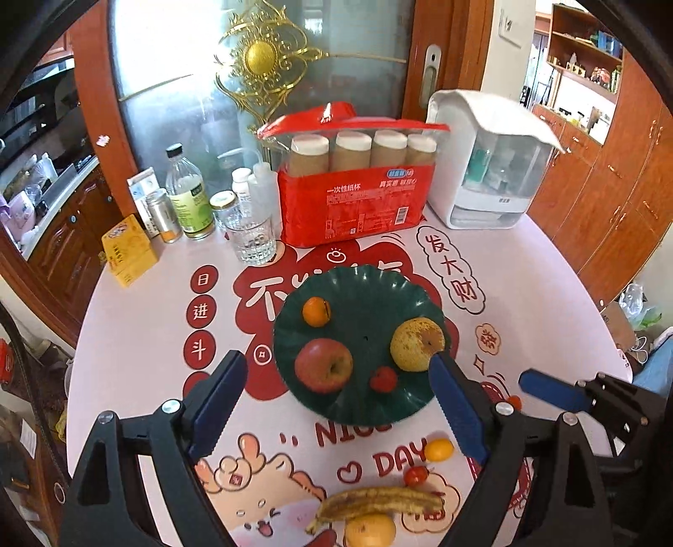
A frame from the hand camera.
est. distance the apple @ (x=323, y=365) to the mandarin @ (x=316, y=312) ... 86 millimeters.
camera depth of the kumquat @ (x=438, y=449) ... 240 millimeters.
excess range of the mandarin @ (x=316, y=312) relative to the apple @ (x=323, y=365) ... 68 millimeters.
